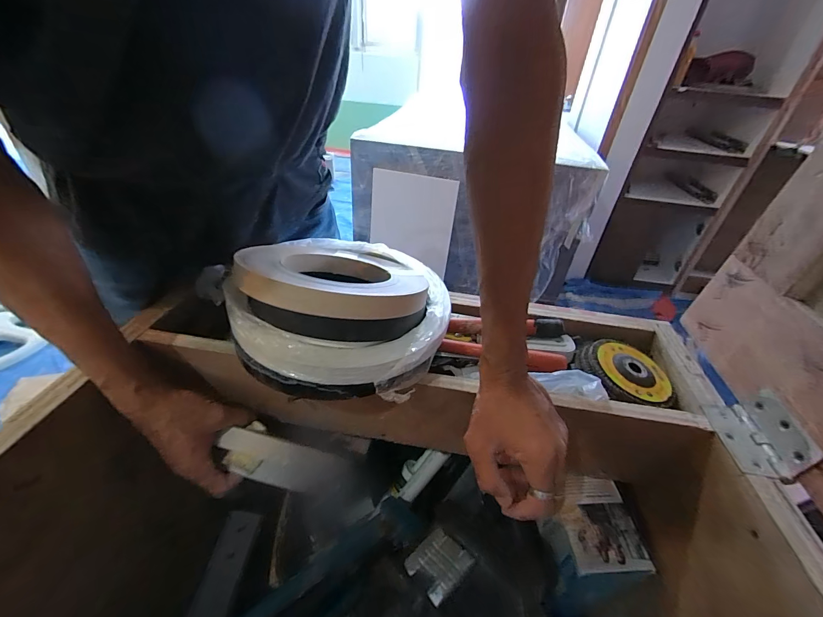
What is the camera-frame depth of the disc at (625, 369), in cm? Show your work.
Edges: (589, 342), (665, 407)
Physical span across the line of sight ~ 11.7 cm
Span in pixels = sqrt((665 - 589)**2 + (407 - 342)**2) = 100 px
Focal length ~ 350 px
Distance = focal length * physical span / span in pixels = 350 * 11.7 / 100 = 40.9 cm
